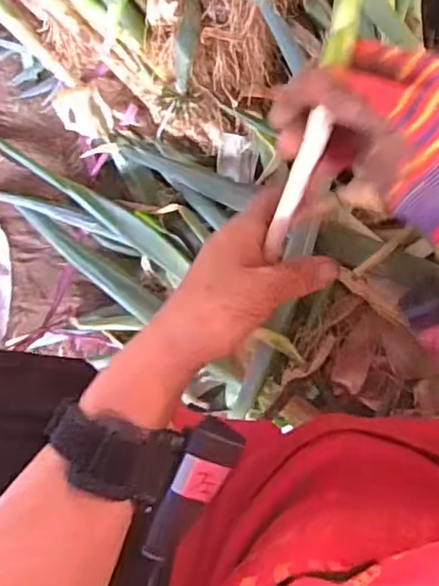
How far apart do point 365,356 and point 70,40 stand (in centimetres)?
48.8

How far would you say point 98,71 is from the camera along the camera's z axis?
27.00 inches

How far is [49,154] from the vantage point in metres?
0.80

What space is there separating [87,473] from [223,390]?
0.38 m

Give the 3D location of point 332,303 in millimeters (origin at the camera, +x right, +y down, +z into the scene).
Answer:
(123, 7, 592)

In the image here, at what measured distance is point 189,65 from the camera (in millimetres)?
530

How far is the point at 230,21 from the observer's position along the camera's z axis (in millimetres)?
503

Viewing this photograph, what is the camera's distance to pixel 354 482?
360 mm

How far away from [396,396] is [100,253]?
431 millimetres

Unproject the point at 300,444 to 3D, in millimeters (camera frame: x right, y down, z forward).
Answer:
(59, 97, 399)

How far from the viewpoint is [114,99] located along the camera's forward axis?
74.6cm

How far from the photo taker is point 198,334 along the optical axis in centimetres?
32.2

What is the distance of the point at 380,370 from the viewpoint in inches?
23.00

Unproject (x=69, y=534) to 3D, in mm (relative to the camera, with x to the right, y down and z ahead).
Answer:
(-66, 109, 314)

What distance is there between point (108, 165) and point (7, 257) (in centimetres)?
19.1

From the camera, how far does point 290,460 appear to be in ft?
1.30
